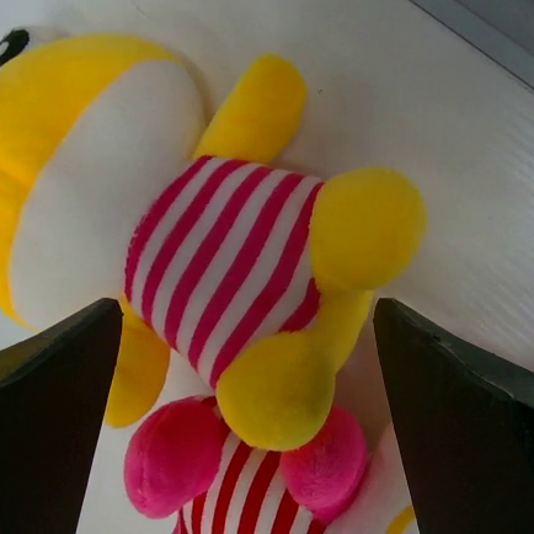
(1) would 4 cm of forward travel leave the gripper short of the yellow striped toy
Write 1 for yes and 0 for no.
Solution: 0
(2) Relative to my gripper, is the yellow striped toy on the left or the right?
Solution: Left.
